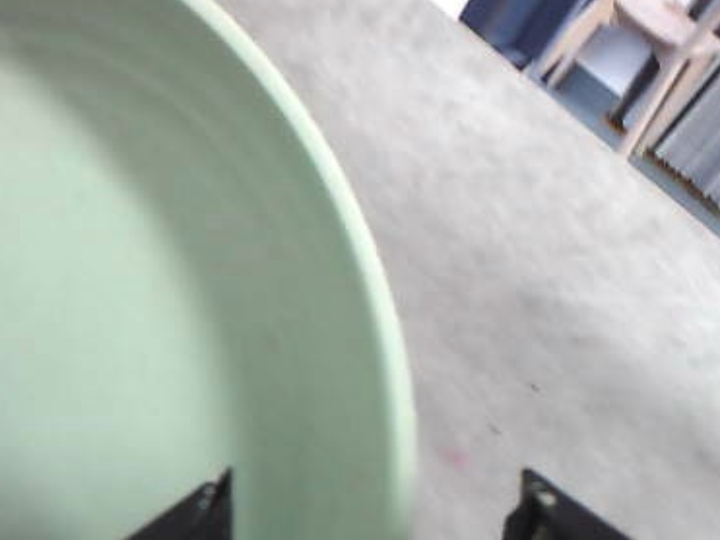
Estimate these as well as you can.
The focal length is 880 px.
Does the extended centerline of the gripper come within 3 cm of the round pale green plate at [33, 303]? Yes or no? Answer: no
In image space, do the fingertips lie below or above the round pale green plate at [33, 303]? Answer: The fingertips appear below the round pale green plate at [33, 303] in the picture.
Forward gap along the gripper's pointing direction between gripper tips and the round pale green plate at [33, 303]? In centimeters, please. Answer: That'd be 6.8 cm.
